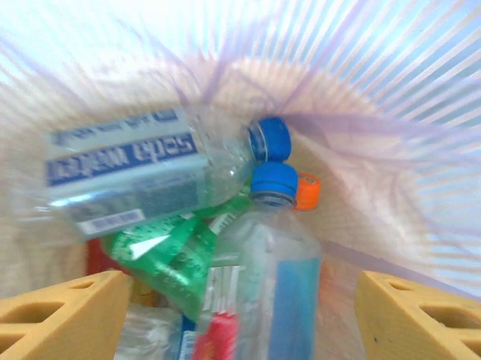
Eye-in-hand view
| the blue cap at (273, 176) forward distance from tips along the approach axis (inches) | 3.6 |
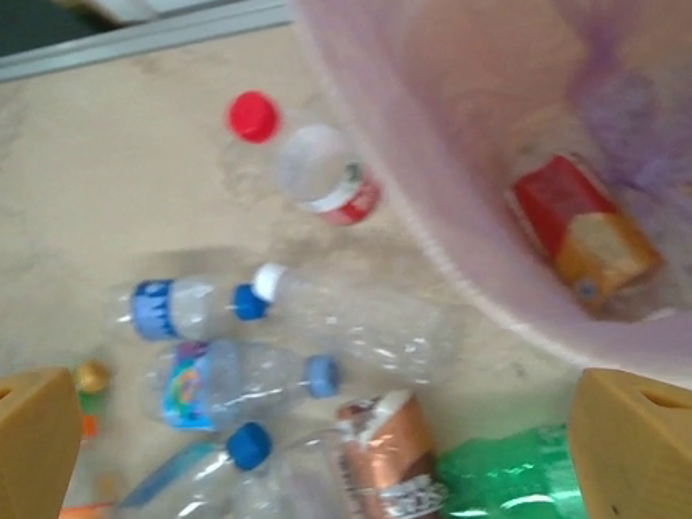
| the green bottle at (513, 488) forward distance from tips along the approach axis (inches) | 6.6 |
